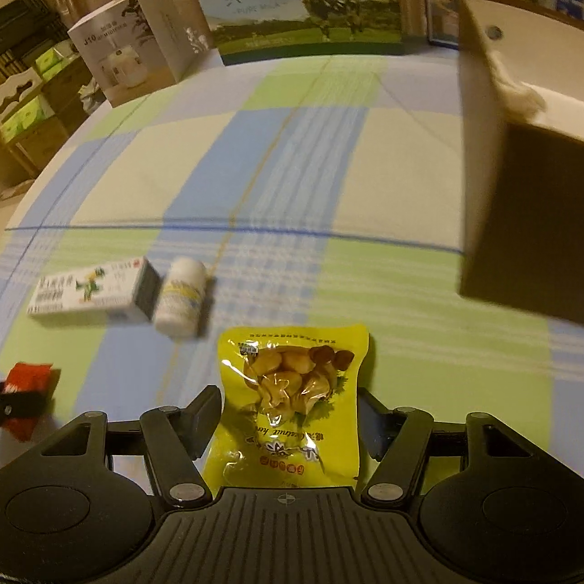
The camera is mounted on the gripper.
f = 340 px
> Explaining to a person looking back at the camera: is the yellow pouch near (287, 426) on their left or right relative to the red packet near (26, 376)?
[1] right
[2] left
[2]
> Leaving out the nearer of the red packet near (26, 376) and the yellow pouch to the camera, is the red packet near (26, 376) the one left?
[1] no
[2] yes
[2]
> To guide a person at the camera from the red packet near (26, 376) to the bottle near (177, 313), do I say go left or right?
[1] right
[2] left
[1]
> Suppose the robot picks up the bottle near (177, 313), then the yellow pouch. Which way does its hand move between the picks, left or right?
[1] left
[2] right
[2]
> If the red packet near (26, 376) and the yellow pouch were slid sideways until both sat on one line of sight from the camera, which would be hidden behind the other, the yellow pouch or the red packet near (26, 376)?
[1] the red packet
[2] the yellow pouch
[1]
